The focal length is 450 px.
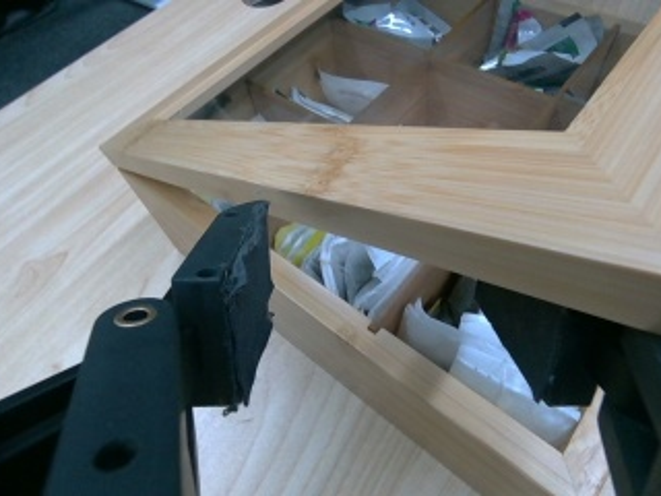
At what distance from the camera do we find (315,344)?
0.197 metres

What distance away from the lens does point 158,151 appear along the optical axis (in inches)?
7.66

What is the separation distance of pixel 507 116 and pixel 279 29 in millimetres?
136

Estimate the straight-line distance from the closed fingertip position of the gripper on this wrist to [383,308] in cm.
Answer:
5.1

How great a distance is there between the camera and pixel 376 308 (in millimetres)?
174

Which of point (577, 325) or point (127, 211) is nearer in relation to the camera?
point (577, 325)

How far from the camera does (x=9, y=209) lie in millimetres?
319

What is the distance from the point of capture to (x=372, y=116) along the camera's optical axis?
0.733 feet

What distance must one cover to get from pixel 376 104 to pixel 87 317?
20.2 cm

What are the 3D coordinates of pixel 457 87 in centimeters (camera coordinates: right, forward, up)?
(6.7, 23.5, 8.5)

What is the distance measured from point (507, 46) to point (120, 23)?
189.8 cm

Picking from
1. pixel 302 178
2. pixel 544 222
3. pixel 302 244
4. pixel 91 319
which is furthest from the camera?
pixel 91 319

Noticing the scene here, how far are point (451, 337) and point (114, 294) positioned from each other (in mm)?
205

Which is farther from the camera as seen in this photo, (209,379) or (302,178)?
(302,178)

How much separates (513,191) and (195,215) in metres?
0.155

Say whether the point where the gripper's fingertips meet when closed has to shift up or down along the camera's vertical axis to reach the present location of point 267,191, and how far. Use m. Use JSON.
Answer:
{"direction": "up", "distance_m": 0.018}

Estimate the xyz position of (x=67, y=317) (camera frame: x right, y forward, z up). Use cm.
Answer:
(-15.3, 26.4, -4.0)

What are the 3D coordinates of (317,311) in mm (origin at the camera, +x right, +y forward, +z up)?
(-5, 163, -23)

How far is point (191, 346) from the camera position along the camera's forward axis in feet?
0.267

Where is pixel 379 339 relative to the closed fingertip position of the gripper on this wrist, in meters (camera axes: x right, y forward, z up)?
(0.003, 0.042, -0.029)

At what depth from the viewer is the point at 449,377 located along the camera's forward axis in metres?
0.142

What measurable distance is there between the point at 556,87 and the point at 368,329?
0.169 m

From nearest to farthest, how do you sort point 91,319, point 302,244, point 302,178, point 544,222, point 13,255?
point 544,222
point 302,178
point 302,244
point 91,319
point 13,255

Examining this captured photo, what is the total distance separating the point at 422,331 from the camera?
0.156 meters

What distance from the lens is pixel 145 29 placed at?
43.3 cm

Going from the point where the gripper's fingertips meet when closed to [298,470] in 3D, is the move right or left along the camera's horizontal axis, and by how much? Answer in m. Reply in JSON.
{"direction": "left", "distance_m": 0.028}

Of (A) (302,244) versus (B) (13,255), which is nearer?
(A) (302,244)
